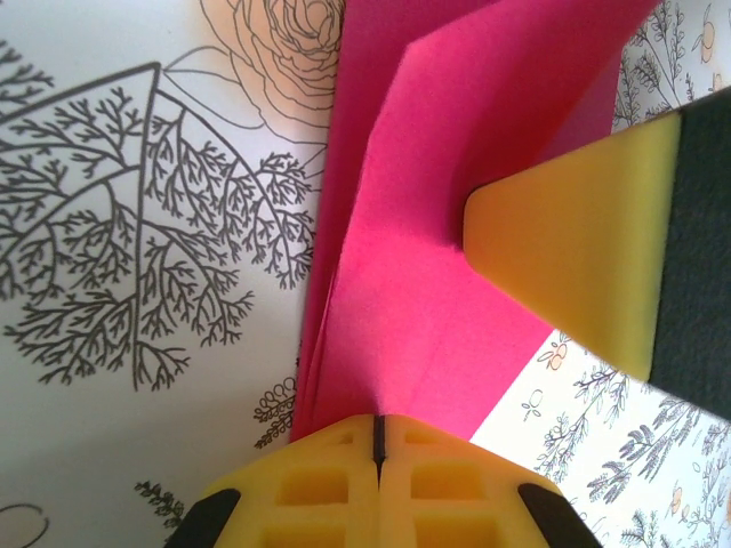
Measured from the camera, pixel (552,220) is 7 cm away.
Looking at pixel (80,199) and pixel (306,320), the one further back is pixel (306,320).
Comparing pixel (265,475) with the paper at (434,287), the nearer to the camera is pixel (265,475).
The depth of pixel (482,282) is 10 cm.
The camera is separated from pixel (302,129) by 8 cm.
